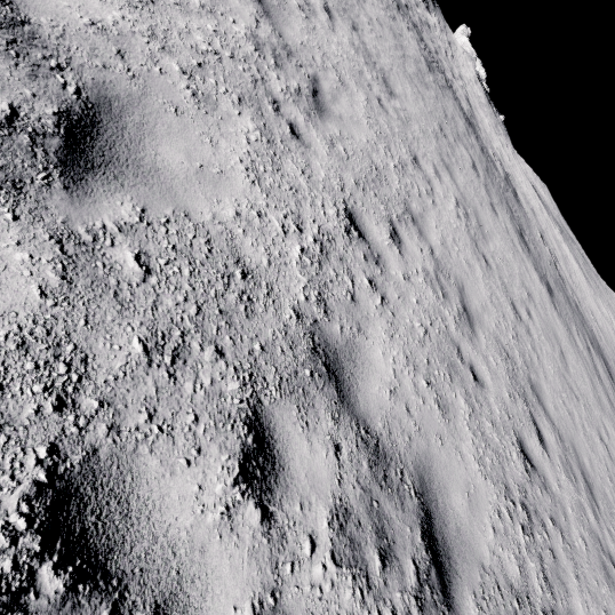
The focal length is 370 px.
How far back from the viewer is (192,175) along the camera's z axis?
3.02 metres

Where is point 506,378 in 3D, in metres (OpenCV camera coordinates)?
(3.31, 1.21, 6.27)

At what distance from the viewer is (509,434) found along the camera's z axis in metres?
5.29

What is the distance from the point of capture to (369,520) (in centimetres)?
266

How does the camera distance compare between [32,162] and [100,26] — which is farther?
[100,26]

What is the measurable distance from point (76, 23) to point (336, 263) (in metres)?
2.98

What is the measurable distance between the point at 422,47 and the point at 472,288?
1357 cm

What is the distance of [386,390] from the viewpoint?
3616mm

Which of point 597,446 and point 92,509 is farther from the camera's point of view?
point 597,446

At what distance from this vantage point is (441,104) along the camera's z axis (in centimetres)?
1298

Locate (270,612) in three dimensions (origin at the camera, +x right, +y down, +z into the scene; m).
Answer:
(-0.20, 1.59, 1.83)

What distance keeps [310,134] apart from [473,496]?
473cm

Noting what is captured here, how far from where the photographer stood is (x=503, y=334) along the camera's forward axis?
7.25 metres

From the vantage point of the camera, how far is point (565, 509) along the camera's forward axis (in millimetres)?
5536

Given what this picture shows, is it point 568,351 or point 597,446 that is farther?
point 568,351

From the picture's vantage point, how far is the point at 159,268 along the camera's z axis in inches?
92.8

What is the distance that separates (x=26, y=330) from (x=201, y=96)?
2938 millimetres

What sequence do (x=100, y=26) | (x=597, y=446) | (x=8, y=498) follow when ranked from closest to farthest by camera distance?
(x=8, y=498) < (x=100, y=26) < (x=597, y=446)

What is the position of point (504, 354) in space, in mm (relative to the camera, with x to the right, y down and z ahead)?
(3520, 868, 6770)

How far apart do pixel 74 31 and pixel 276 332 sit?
9.15ft

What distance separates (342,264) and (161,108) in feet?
7.37

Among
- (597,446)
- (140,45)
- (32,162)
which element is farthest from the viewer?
(597,446)

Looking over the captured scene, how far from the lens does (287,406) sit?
8.54 ft
